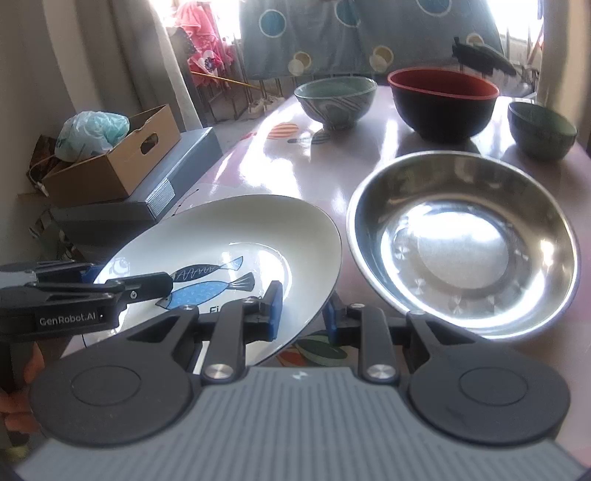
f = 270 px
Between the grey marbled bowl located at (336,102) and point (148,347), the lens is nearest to point (148,347).
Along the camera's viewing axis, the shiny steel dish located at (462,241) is 21.0 cm out.
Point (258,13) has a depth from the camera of 150.7 cm.
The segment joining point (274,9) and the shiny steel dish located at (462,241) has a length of 195.2 cm.
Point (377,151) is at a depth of 34.7 cm.
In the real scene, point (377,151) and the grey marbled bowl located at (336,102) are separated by 8.6 cm, point to point.
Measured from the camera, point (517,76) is 84.1 cm away.
